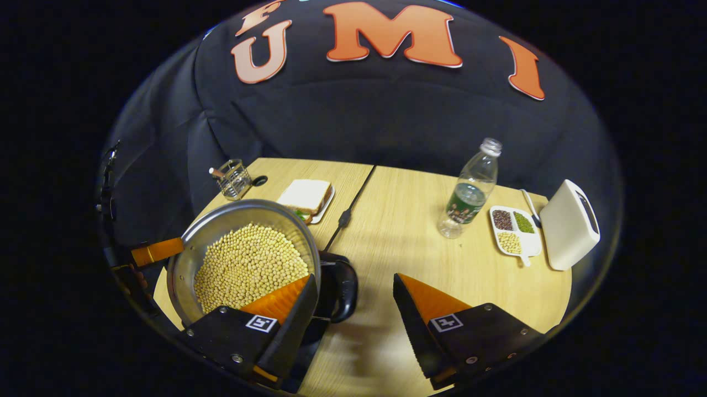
Work out how far pixel (355, 199) is from pixel (268, 191). I need it in centimetres. -> 26.2
how far away is pixel (411, 202) from the camera in this shot
I need it in centimetres. -> 41.3
Give an estimate of the distance between pixel (429, 267) and pixel (435, 312). I need it in centimetres. -> 23.7
Identify the one closer to the camera: pixel (355, 199) or pixel (401, 159). -> pixel (355, 199)
Can you tell how far pixel (299, 247) is from the camera? I need it in centimetres. -> 25.1
Estimate the distance that separates pixel (401, 159) and pixel (299, 247). I need it in centimetres. -> 45.7
How far does pixel (435, 312) lie from the point of view of this shot? I need it in centimetres. -> 7.8
